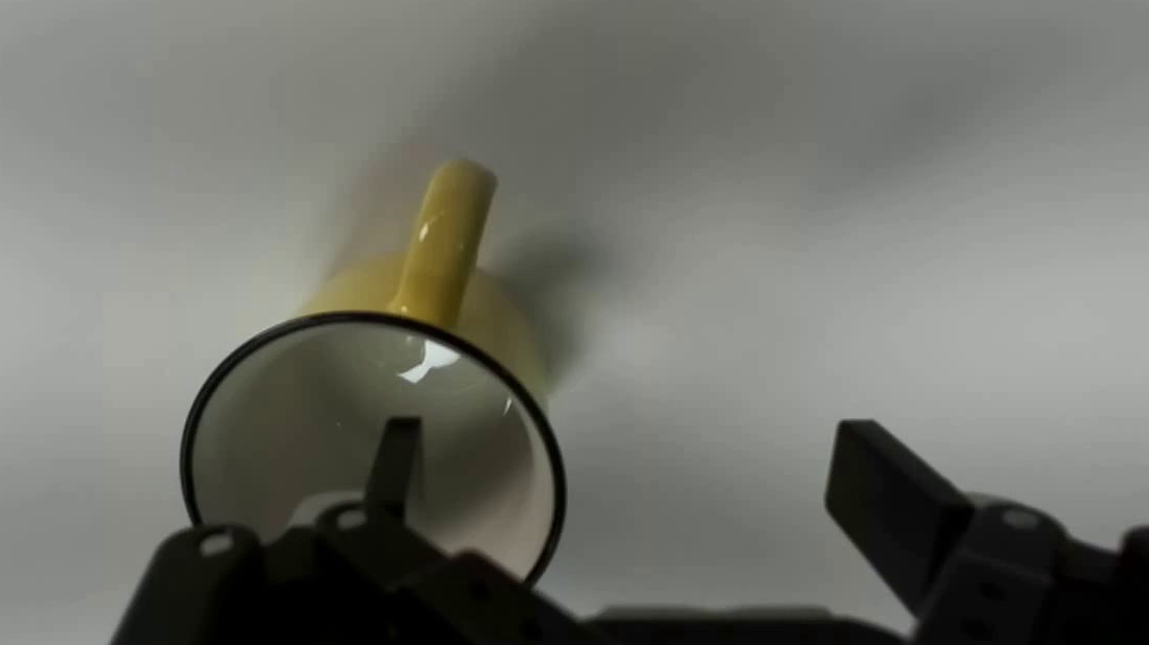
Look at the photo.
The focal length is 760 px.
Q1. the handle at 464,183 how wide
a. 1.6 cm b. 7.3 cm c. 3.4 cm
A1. a

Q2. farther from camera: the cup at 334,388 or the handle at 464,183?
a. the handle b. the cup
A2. b

